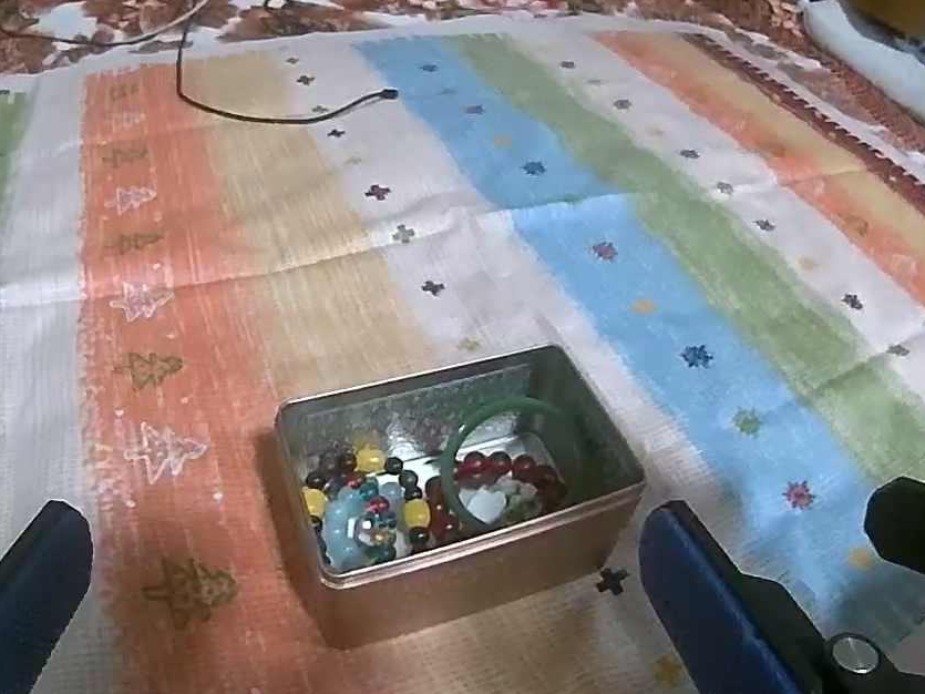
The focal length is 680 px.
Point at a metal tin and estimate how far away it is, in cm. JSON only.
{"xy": [410, 418], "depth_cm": 32.8}
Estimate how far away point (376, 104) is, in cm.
65.5
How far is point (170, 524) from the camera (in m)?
0.31
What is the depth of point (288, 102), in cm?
65.4
